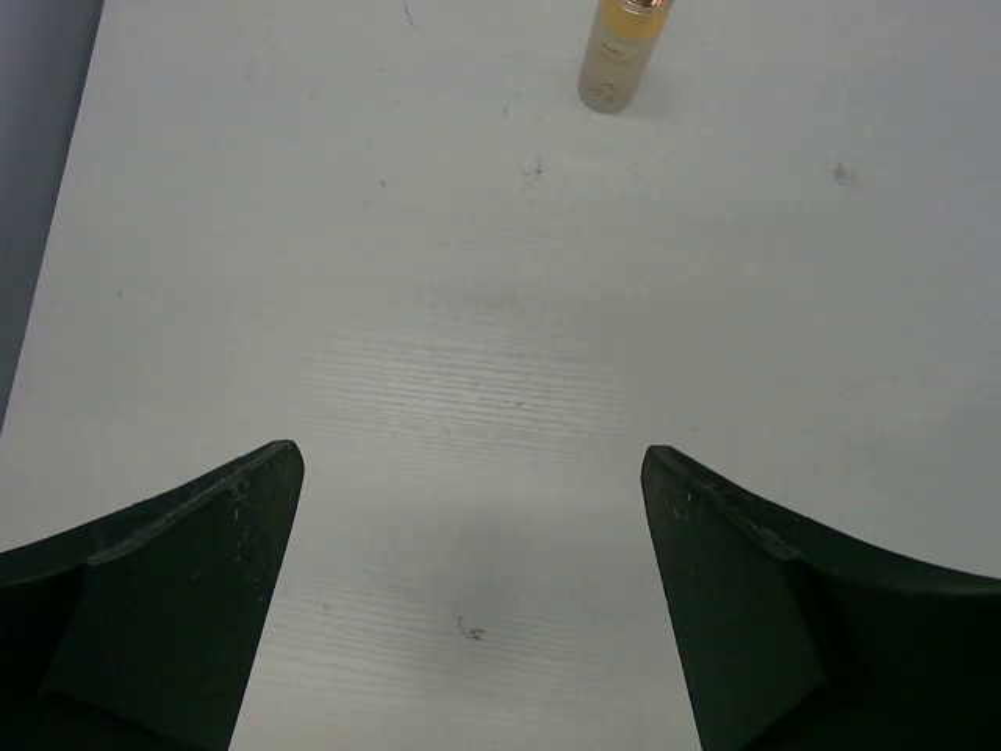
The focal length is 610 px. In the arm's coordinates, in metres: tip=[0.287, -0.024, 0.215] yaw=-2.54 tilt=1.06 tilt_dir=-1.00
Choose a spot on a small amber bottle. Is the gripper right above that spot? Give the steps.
Small amber bottle: at (627, 30)
Where the gripper would land: (470, 476)
Offset right in the image ≈ 0.079 m
Offset up in the image ≈ 0.222 m
Image right, in the arm's axes = (cos(yaw), sin(yaw)) = (cos(-2.54), sin(-2.54)) = (-0.824, -0.566)
Image up, in the arm's axes = (-sin(yaw), cos(yaw)) = (0.566, -0.824)
Move = offset right * image right + offset up * image up = 0.079 * (-0.824, -0.566) + 0.222 * (0.566, -0.824) = (0.061, -0.228) m
Target = tip + move = (0.287, -0.024) + (0.061, -0.228) = (0.348, -0.252) m
Distance to move = sqrt(0.061^2 + (-0.228)^2) = 0.236 m
Lined up (within 0.02 m)? 0.236 >= 0.02, so no
